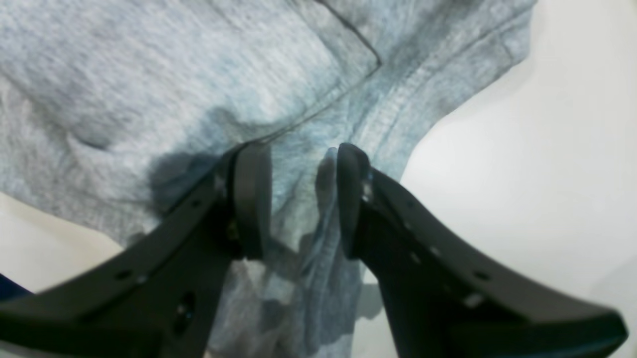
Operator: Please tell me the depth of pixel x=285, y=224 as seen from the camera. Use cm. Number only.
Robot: 11.6
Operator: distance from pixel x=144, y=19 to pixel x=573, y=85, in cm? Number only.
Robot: 18.5
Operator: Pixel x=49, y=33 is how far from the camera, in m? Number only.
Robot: 0.081
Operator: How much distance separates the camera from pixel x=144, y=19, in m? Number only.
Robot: 0.086
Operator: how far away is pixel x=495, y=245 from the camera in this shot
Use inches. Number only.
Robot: 5.8
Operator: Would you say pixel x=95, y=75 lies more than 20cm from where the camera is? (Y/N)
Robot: N
